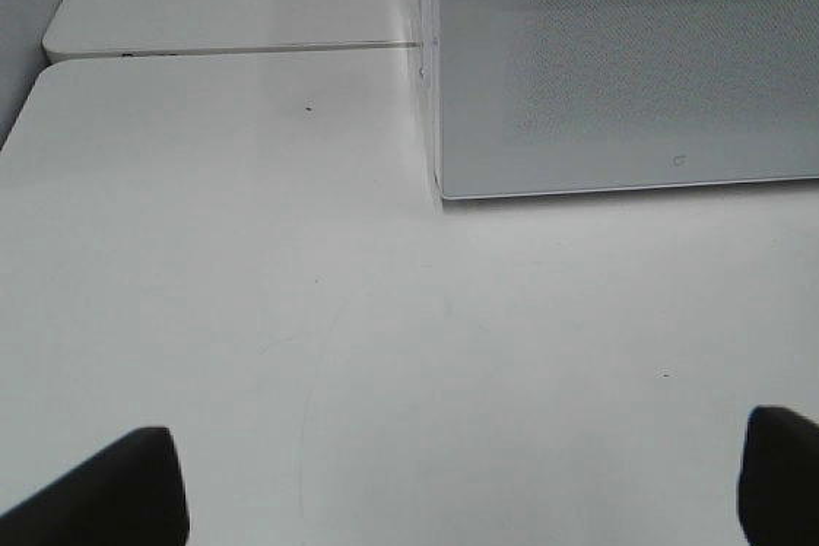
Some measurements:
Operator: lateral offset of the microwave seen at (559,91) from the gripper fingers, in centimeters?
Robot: 6.6 cm to the right
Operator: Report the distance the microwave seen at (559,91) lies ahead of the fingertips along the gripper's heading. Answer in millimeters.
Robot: approx. 378 mm
